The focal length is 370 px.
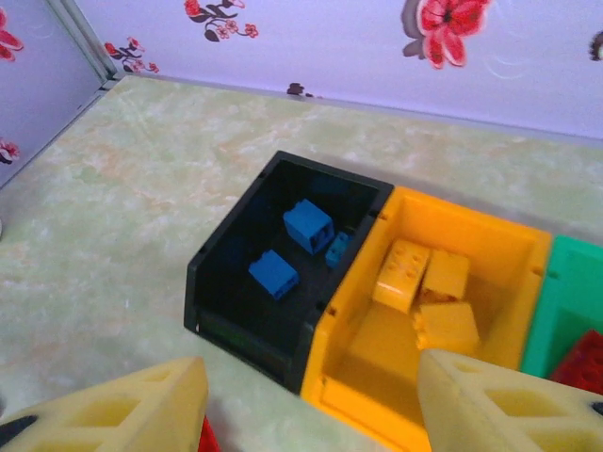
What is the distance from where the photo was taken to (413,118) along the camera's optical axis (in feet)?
1.530

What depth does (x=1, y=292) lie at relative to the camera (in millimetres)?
417

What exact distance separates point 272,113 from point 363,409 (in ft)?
1.311

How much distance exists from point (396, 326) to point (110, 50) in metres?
0.690

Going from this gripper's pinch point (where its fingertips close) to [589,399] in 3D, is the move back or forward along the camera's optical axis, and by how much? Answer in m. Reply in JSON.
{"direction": "back", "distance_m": 0.029}

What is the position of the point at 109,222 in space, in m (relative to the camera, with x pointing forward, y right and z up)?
(0.450, -0.240, 0.005)

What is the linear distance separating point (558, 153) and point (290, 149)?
30.5cm

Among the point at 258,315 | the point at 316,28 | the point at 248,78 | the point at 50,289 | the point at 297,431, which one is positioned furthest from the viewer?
the point at 248,78

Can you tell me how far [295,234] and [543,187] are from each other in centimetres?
26.1

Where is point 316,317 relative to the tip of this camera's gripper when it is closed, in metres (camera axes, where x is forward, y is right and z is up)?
(0.163, 0.007, -0.027)

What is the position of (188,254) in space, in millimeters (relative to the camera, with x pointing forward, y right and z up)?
(403, -127, -31)

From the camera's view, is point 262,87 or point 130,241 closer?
point 130,241

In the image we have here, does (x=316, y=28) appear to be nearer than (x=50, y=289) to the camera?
No

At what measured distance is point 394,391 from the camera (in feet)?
0.951

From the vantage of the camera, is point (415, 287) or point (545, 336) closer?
point (545, 336)

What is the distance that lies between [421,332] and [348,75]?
35.9 cm

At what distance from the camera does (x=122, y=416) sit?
71 mm

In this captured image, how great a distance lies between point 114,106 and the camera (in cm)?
59.7

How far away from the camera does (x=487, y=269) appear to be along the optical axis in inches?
12.42

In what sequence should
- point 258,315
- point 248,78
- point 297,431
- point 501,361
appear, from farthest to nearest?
point 248,78, point 258,315, point 297,431, point 501,361

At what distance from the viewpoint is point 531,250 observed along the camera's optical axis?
261 millimetres

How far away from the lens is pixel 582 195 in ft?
1.192

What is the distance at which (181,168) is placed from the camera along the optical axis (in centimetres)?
48.5

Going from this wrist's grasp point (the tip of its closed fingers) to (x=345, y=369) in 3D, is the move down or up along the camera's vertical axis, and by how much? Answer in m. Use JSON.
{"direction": "down", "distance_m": 0.082}

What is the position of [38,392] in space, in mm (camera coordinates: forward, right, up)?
(342, -251, -156)

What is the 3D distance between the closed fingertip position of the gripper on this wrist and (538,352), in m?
0.193

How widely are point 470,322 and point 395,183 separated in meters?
0.182
